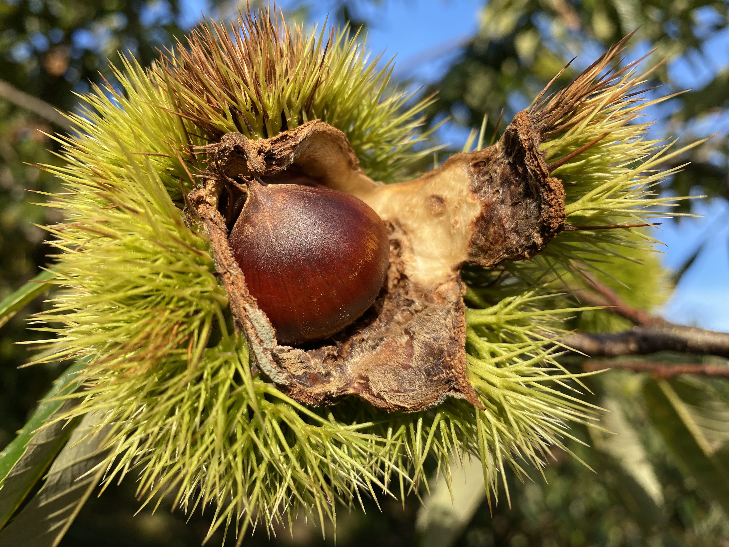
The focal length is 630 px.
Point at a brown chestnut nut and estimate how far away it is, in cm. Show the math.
Location: (309, 257)
Opposite edges: (255, 181), (353, 320)
Apparent size = sqrt((353 - 255)**2 + (320 - 181)**2) = 170 px
True size ~ 2.8 cm
Depth = focal length * true size / apparent size = 630 * 2.8 / 170 = 10.4 cm
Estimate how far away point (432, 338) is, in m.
0.110
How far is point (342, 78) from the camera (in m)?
0.114
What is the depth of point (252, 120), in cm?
10.8
